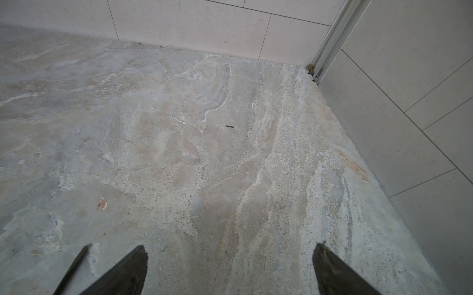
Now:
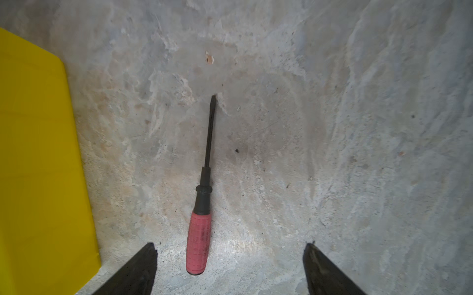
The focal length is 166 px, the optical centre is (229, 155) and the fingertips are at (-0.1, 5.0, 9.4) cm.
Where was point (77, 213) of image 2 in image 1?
out of view
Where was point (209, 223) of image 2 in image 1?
out of view
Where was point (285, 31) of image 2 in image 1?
[185, 192]
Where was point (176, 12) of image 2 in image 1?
[89, 159]
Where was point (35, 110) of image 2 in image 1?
out of view
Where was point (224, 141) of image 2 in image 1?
out of view
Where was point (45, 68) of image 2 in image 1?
out of view
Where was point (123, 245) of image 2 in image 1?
out of view
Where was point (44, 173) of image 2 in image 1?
out of view
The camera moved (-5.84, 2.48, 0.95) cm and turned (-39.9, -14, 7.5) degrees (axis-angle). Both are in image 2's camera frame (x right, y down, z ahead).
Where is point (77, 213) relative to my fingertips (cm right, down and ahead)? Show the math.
In image 1: out of view, so can't triangulate
Estimated depth ≈ 16.5 cm
Right of the camera ≈ -15.1 cm
Down from the camera ≈ 5.4 cm
From the fingertips = (right, down, depth) - fingertips = (-15.1, 5.4, 16.5) - (-0.1, 5.0, 9.4) = (-15.0, 0.4, 7.1) cm
If I closed now, would that point be between the fingertips? no
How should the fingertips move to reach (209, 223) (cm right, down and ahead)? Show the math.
In image 1: out of view, so can't triangulate
Estimated depth ≈ 16.3 cm
Right of the camera ≈ -2.0 cm
Down from the camera ≈ 6.3 cm
From the fingertips = (right, down, depth) - fingertips = (-2.0, 6.3, 16.3) - (-0.1, 5.0, 9.4) = (-1.9, 1.3, 6.9) cm
If I closed now, would that point be between the fingertips? no
